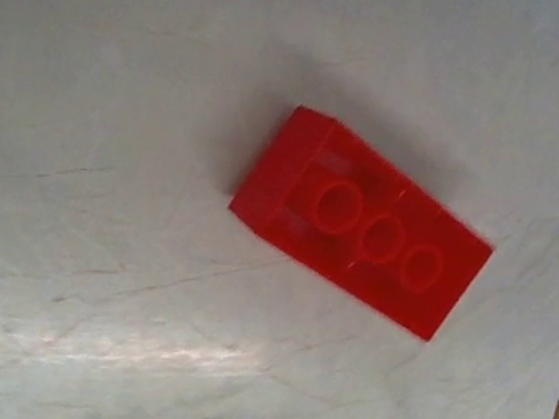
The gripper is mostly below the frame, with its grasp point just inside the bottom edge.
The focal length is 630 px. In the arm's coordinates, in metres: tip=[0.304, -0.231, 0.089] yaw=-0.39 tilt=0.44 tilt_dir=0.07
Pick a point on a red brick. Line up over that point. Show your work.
Red brick: pixel (362, 225)
Where the gripper would land: (126, 253)
Gap right in the picture ≈ 0.051 m
Gap up in the picture ≈ 0.007 m
Picture right, in the arm's axes = (cos(yaw), sin(yaw)) = (cos(-0.39), sin(-0.39)) = (0.925, -0.380)
Picture up, in the arm's axes = (-sin(yaw), cos(yaw)) = (0.380, 0.925)
Move = gap right * picture right + gap up * picture up = 0.051 * (0.925, -0.380) + 0.007 * (0.380, 0.925) = (0.050, -0.013) m
Goal = tip + move = (0.304, -0.231) + (0.050, -0.013) = (0.354, -0.244) m
Distance to move = sqrt(0.050^2 + (-0.013)^2) = 0.052 m
Lined up already (within 0.02 m)? 0.052 >= 0.02, so no
